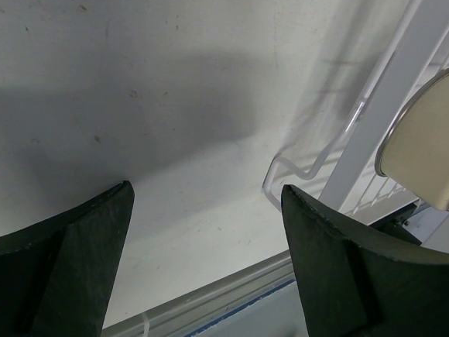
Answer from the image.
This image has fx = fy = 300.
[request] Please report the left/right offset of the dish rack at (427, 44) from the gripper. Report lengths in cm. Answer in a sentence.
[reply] The off-center distance of the dish rack from the gripper centerline is 9.0cm to the right.
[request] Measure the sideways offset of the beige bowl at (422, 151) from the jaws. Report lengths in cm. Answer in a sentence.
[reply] The arm's lateral step to align the jaws with the beige bowl is 11.6cm to the right.
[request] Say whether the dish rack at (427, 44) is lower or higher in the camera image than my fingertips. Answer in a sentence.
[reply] The dish rack at (427, 44) is higher in the camera image.
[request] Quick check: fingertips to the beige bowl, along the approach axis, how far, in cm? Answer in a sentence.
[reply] The along-axis distance from the fingertips to the beige bowl works out to 2.4cm.
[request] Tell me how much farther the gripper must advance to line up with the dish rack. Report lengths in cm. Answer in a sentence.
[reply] The forward offset of the dish rack from the gripper's fingertips along the gripper's pointing direction is 3.0cm.
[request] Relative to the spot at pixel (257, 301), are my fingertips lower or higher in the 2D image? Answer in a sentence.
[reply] In the 2D image, the fingertips appear higher than the spot at pixel (257, 301).
